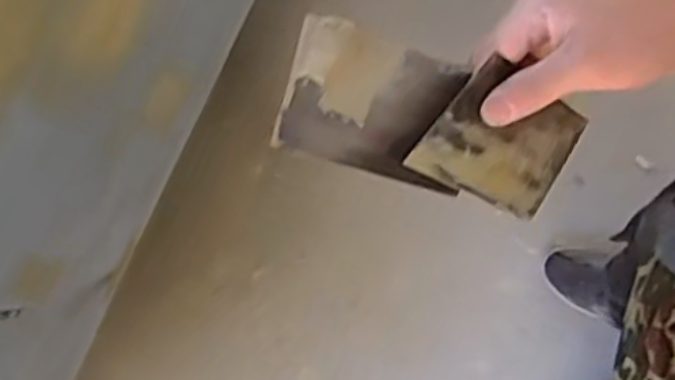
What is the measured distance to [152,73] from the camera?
1102 mm

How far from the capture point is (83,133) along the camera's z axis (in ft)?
3.344

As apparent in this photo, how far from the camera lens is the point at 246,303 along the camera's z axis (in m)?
1.484

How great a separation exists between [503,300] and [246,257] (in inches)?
17.71

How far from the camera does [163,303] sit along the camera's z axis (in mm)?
1512

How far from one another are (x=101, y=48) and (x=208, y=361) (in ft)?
2.290

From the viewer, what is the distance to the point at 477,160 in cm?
47.1

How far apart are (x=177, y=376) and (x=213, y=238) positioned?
10.36 inches

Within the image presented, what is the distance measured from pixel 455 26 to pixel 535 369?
2.095ft

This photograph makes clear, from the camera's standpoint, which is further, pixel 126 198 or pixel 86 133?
pixel 126 198

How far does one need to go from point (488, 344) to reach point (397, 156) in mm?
996

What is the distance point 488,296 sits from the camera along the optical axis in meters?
1.414

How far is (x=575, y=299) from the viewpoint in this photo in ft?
4.423

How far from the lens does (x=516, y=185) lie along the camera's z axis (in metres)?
0.500

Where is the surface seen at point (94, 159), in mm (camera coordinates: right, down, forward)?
(-305, -38, 1055)

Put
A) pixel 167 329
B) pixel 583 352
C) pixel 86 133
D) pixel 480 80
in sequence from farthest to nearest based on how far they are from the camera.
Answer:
pixel 167 329, pixel 583 352, pixel 86 133, pixel 480 80

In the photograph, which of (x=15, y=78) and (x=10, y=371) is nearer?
(x=15, y=78)

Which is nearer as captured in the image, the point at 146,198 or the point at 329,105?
the point at 329,105

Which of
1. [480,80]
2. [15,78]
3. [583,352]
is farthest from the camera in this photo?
[583,352]

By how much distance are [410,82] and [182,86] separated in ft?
2.480

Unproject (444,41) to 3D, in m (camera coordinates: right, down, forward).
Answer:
(0.201, -0.278, 1.565)

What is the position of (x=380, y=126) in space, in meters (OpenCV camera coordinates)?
(0.024, -0.035, 0.462)

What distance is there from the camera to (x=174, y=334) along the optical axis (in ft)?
4.970
